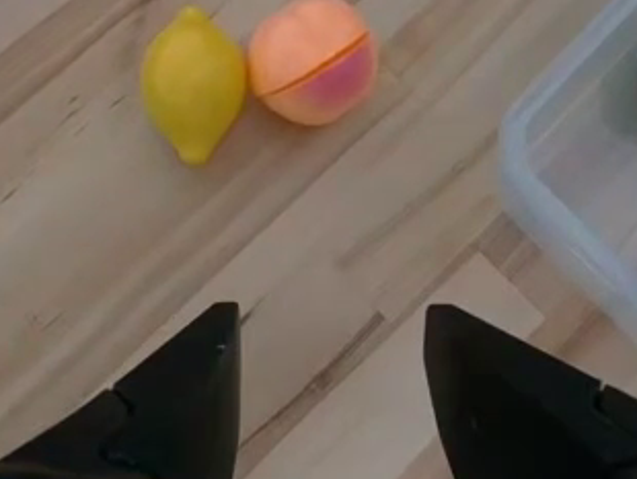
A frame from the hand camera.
Input: What would you say the width of the orange-pink round toy fruit at (309,46) is, in centimetres? Number only.
Output: 5
Input: Would you mind estimating how wide the lemon at (196,72) is, in centimetres? Number only.
Output: 4
Input: Quick one: depth of the lemon at (196,72), in centimetres? Number only.
Output: 26
